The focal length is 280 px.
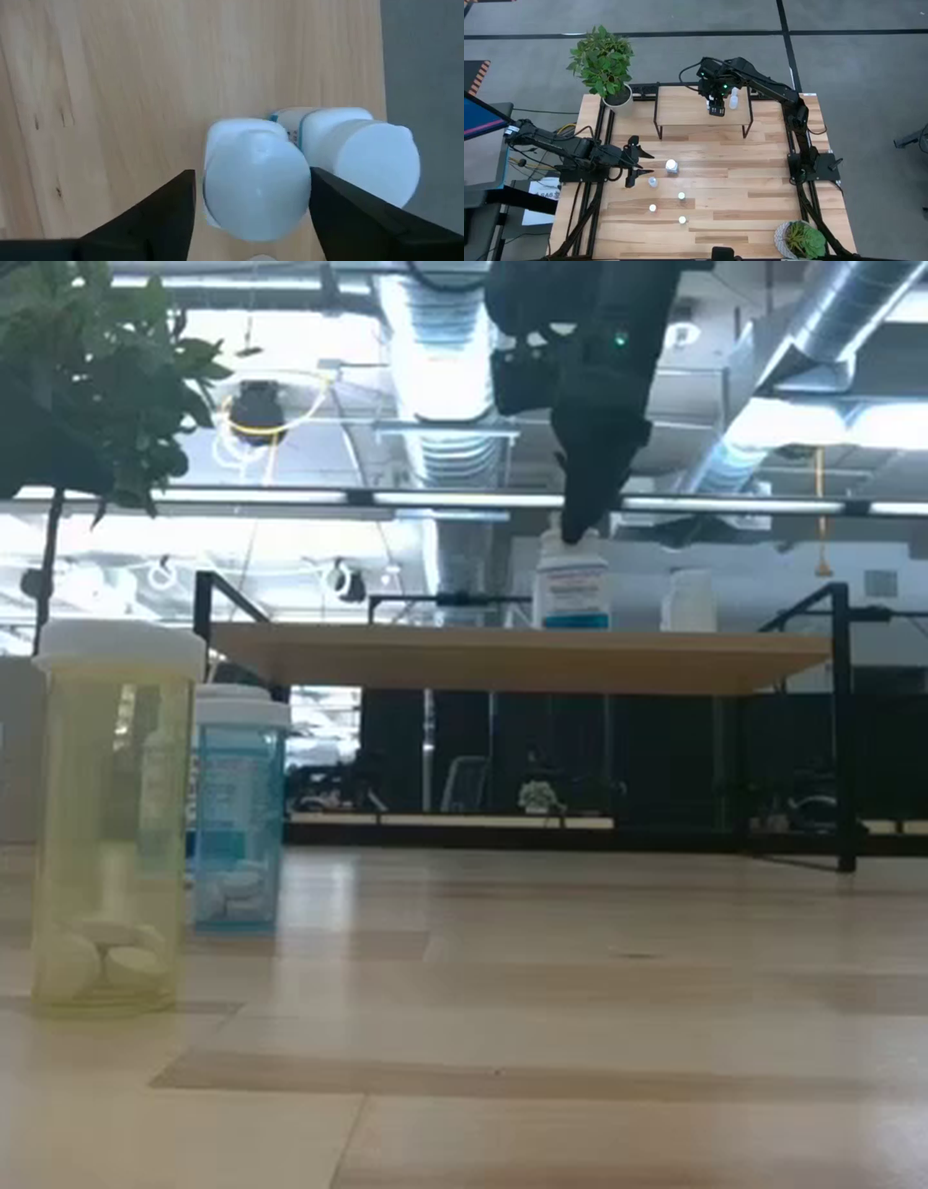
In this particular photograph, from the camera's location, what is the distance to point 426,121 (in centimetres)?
108.1

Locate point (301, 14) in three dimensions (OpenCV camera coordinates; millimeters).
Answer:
(46, -77, 190)

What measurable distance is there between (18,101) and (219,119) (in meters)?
0.239

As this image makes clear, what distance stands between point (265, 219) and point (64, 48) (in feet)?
0.968

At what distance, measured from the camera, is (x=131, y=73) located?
169 millimetres

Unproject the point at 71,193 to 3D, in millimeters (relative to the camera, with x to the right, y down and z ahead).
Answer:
(-176, 69, 301)

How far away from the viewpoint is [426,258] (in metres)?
0.051

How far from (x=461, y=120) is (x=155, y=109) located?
1332 mm

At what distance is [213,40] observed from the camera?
0.179 meters

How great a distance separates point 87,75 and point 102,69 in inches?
6.11

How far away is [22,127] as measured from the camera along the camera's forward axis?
28.7cm

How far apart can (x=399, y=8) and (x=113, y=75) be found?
115.1 centimetres

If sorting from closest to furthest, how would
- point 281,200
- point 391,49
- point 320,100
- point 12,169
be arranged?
point 281,200, point 320,100, point 12,169, point 391,49

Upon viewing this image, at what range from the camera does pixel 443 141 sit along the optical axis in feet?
3.620

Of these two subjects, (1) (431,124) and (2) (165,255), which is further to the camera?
(1) (431,124)

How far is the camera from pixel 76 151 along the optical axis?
300 mm

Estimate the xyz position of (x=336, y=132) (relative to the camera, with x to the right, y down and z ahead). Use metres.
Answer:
(0.042, 0.001, 0.117)

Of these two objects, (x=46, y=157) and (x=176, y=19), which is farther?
(x=46, y=157)

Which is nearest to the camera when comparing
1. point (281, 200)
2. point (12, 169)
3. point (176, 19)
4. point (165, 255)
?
point (165, 255)

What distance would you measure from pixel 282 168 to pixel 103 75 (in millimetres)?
125

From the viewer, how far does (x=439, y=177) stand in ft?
3.637

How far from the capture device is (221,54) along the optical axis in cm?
18.0

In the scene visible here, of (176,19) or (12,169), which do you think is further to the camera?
(12,169)
